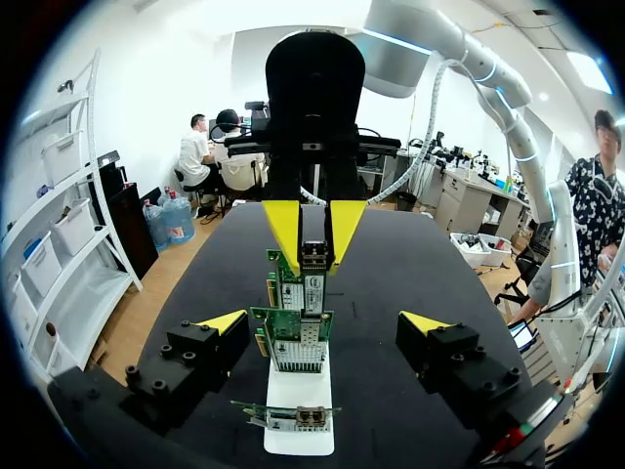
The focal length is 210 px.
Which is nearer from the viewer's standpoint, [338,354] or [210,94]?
[338,354]

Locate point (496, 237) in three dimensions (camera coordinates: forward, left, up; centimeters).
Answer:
(166.6, -192.7, 1.4)

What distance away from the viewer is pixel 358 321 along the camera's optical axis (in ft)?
1.026

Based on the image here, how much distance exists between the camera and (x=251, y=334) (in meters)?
0.278

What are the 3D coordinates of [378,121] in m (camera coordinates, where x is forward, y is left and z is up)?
(2.421, -0.773, 1.614)

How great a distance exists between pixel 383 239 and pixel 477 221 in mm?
1804

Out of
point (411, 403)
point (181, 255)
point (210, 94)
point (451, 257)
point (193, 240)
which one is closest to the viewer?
point (411, 403)

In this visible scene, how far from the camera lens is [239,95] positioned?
2.264 meters

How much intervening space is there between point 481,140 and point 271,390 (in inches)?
147.13

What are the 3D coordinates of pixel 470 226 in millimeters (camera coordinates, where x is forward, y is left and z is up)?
(1675, -1487, 130)

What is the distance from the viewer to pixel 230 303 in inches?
12.67

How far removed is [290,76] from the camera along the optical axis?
0.342 ft

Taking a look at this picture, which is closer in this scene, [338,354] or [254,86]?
[338,354]

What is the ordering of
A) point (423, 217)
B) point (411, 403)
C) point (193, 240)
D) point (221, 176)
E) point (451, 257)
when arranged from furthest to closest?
point (221, 176), point (193, 240), point (423, 217), point (451, 257), point (411, 403)

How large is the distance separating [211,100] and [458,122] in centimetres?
375.5

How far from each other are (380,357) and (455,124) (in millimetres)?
3335

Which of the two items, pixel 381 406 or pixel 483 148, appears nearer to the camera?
pixel 381 406

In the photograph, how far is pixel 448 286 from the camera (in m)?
0.383

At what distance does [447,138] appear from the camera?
2.373 meters

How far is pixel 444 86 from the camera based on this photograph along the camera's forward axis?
1964 millimetres

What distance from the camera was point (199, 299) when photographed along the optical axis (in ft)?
1.037

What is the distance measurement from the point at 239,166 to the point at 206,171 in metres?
0.517

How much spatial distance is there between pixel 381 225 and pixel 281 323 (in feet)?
1.606
